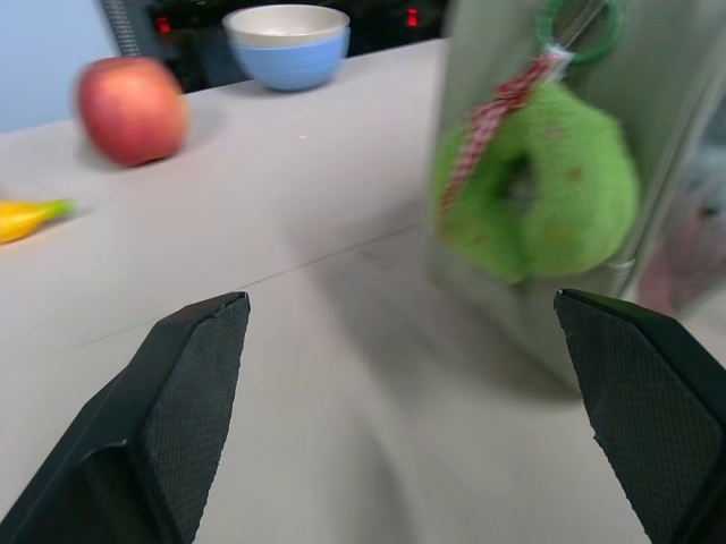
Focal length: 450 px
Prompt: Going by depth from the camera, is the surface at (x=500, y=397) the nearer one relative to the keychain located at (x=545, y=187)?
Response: No.

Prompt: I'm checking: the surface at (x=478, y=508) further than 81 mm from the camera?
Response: Yes.

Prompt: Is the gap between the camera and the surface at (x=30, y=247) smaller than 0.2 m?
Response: No.

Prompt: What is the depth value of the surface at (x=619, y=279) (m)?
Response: Looks like 0.139 m.

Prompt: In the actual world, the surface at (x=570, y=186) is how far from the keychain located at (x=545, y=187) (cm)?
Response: Close to 0.7 cm.

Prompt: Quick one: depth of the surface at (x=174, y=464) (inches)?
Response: Its depth is about 2.5 in.

